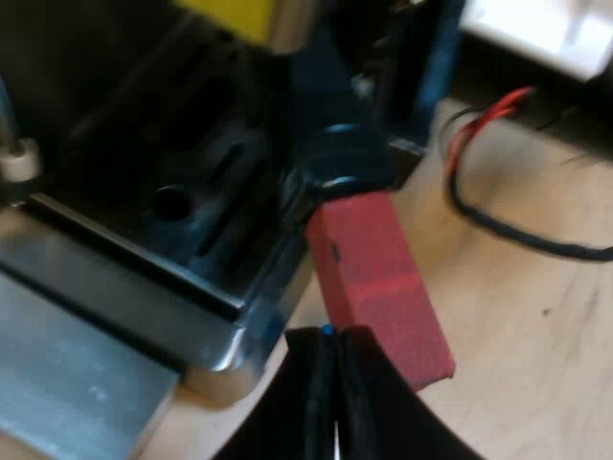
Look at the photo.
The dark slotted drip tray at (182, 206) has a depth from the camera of 279 mm.
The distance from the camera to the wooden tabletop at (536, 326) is 369 mm.
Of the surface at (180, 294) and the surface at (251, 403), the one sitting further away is the surface at (251, 403).
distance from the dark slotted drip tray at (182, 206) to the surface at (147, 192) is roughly 17 mm
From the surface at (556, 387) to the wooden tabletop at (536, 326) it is 39 mm.
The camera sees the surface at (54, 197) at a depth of 262 mm.
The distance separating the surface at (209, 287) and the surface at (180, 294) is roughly 13 mm.
